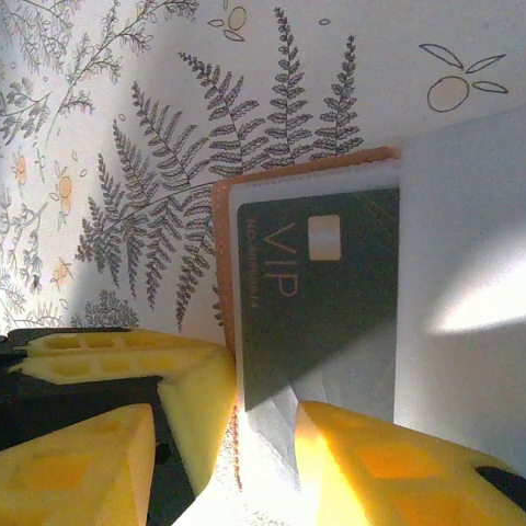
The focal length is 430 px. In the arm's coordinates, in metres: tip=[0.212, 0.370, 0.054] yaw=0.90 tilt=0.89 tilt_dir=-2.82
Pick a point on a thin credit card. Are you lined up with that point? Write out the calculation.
Thin credit card: at (318, 256)
Going straight down, the gripper lands at: (304, 394)
Gap right in the picture ≈ 0.006 m
Gap up in the picture ≈ 0.036 m
Picture right, in the arm's axes = (cos(yaw), sin(yaw)) = (cos(0.90), sin(0.90)) = (0.622, 0.783)
Picture up, in the arm's axes = (-sin(yaw), cos(yaw)) = (-0.783, 0.622)
Move = gap right × picture right + gap up × picture up = 0.006 × (0.622, 0.783) + 0.036 × (-0.783, 0.622) = (-0.024, 0.027) m
New position = tip + move = (0.212, 0.370) + (-0.024, 0.027) = (0.188, 0.397) m
Distance to move = √((-0.024)² + 0.027²) = 0.036 m
Lined up (within 0.02 m)? 0.036 ≥ 0.02, so no
